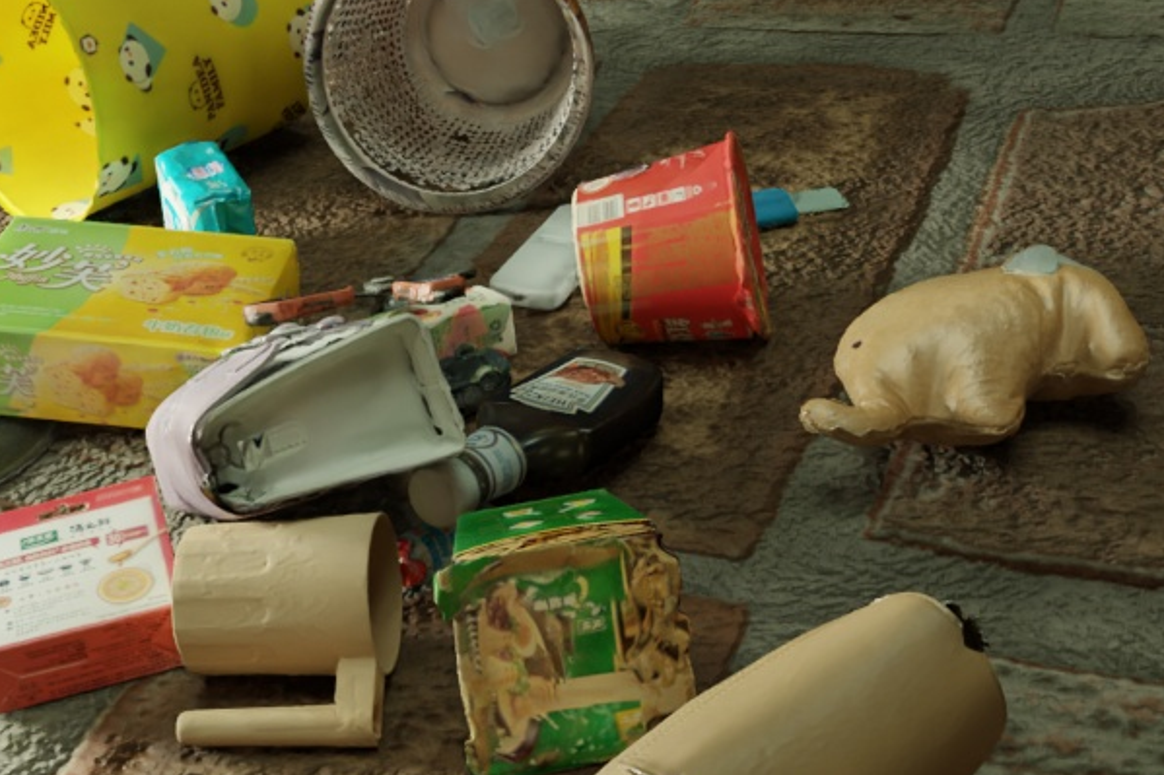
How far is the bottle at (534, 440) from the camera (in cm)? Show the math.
Edge pixels: (410, 510), (660, 371)
Actual size ≈ 16.6 cm
Apparent size = sqrt((660 - 410)^2 + (510 - 371)^2) = 286 px
Focal length ≈ 1780 px
Depth = focal length * actual size / apparent size = 1780 * 16.6 / 286 = 103.3 cm
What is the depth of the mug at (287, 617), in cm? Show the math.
Edge pixels: (287, 522), (287, 747)
Actual size ≈ 11.5 cm
Apparent size = 747 - 522 = 225 px
Depth = focal length * actual size / apparent size = 1780 * 11.5 / 225 = 91.0 cm
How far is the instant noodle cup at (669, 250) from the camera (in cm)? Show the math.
Edge pixels: (729, 131), (727, 340)
Actual size ≈ 13.7 cm
Apparent size = sqrt((729 - 727)^2 + (340 - 131)^2) = 209 px
Depth = focal length * actual size / apparent size = 1780 * 13.7 / 209 = 116.7 cm
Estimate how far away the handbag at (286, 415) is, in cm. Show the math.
Edge pixels: (151, 461), (445, 377)
Actual size ≈ 17.2 cm
Apparent size = sqrt((445 - 151)^2 + (461 - 377)^2) = 306 px
Depth = focal length * actual size / apparent size = 1780 * 17.2 / 306 = 100.1 cm
